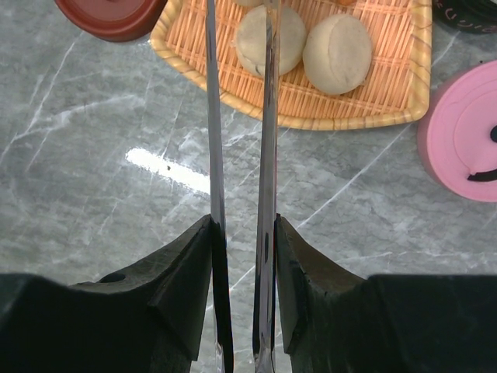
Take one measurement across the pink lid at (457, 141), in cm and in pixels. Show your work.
Physical size ≈ 10.1 cm
Opposite edges: (457, 75), (457, 193)
Apparent size = 193 − 75 = 118 px
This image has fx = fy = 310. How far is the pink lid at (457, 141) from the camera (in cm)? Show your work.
Distance from the camera = focal length × physical size ÷ apparent size = 310 × 10.1 ÷ 118 = 26.5 cm
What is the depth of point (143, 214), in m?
0.33
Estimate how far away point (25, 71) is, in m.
0.31
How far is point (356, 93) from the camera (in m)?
0.26
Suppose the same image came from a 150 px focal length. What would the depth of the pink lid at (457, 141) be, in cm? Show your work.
Distance from the camera = focal length × physical size ÷ apparent size = 150 × 10.1 ÷ 118 = 12.8 cm
